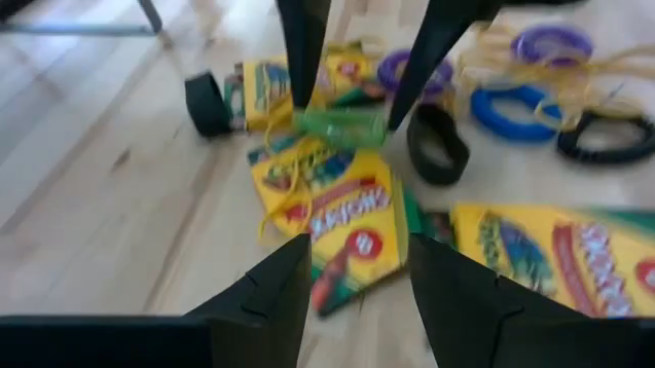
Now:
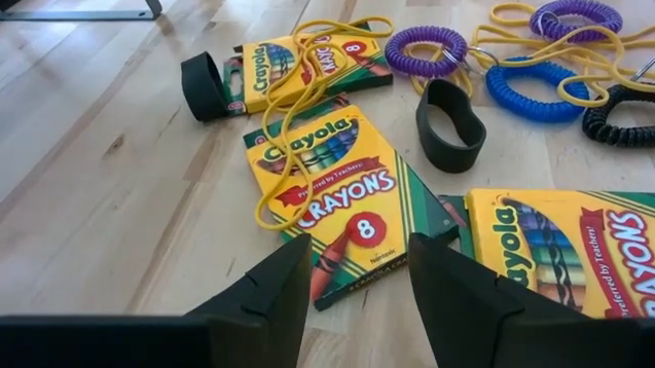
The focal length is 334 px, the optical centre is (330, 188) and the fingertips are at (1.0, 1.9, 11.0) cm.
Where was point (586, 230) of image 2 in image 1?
[557, 243]
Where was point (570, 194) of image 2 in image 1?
[544, 210]
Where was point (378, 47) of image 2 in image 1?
[371, 68]
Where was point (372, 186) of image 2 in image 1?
[369, 204]
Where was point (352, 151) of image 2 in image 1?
[350, 171]
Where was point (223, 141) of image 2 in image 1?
[227, 157]
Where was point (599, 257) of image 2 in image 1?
[569, 267]
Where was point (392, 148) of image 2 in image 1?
[386, 168]
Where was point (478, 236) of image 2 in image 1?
[462, 249]
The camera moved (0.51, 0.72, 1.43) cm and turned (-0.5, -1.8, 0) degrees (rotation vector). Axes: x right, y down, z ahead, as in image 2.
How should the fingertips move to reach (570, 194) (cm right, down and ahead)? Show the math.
In image 1: (544, 210)
Lens distortion: small
Without the rotation = (544, 210) rotated by (0.5, 1.8, 0) degrees = (559, 208)
Shift in y = 208 - 194 = 14 px
Pixels from centre = 208 - 188 = 20 px
Depth = (focal length * move down - pixels from centre * move ahead) / shift = (334 * 0.72 - 20 * 1.43) / 14 = (240.48 - 28.6) / 14 = 211.88 / 14 = 15.1 cm
Right of the camera ≈ 11.0 cm
Down from the camera ≈ 0.3 cm
Offset = (right, down, depth) - fingertips = (11.0, 0.3, 15.1) - (1.0, 1.9, 11.0) = (10.0, -1.6, 4.1) cm
Between the fingers? no
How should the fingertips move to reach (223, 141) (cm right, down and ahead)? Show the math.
In image 1: (227, 157)
Lens distortion: small
Without the rotation = (227, 157) rotated by (0.5, 1.8, 0) degrees = (238, 154)
Shift in x = 238 - 223 = 15 px
Pixels from centre = 238 - 330 = -92 px
Depth = (focal length * move right - pixels from centre * move ahead) / shift = (334 * 0.51 - (-92) * 1.43) / 15 = (170.34 - (-131.56)) / 15 = 301.9 / 15 = 20.1 cm
Right of the camera = (x - centre x) * depth / focal length = (223 - 330) * 20.1 / 334 = -6.4 cm
Down from the camera = (y - centre y) * depth / focal length = (141 - 188) * 20.1 / 334 = -2.8 cm
Offset = (right, down, depth) - fingertips = (-6.4, -2.8, 20.1) - (1.0, 1.9, 11.0) = (-7.4, -4.7, 9.1) cm
Between the fingers? no
